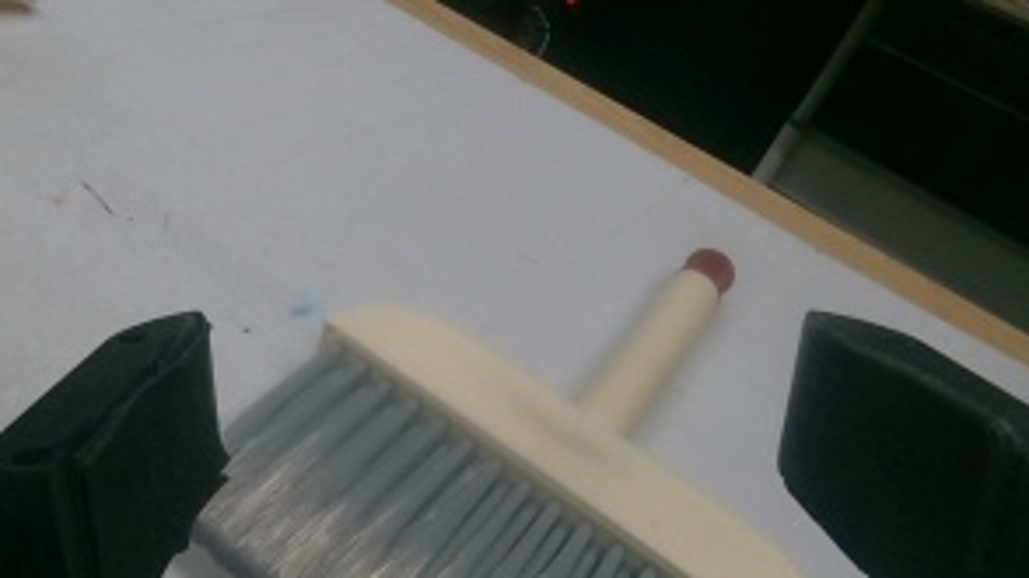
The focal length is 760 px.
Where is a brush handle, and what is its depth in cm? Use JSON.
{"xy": [628, 380], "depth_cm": 25.3}
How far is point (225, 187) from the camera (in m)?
0.297
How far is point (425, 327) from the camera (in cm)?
23.3
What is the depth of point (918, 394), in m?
0.079
